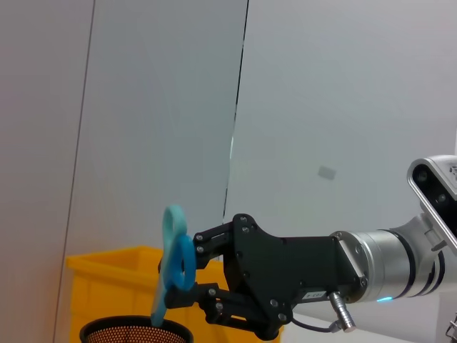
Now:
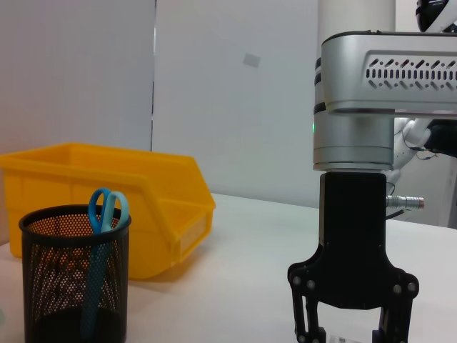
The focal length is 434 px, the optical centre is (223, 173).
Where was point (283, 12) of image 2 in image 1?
[360, 128]
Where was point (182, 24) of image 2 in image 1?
[258, 137]
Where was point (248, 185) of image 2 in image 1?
[321, 304]
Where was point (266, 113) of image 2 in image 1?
[342, 226]
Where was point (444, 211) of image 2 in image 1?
out of view
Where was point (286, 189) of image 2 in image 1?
[364, 312]
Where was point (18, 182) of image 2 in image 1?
[86, 285]
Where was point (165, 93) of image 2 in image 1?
[237, 201]
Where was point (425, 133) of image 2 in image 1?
out of view
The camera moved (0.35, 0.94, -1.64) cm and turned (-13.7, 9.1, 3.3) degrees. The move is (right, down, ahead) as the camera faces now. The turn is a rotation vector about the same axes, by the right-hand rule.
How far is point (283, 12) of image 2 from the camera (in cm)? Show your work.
In image 1: (360, 128)
Lens distortion: small
Corrected for the turn = (360, 128) rotated by (13.7, -9.1, -3.3) degrees = (287, 16)
Shift in x = 287 − 283 = 4 px, too small to triangulate
Estimated depth ≈ 78.6 cm
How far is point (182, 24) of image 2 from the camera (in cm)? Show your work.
In image 1: (258, 137)
Lens distortion: small
Corrected for the turn = (258, 137) rotated by (13.7, -9.1, -3.3) degrees = (183, 28)
Shift in y = 28 − 24 = 4 px, too small to triangulate
Estimated depth ≈ 83.4 cm
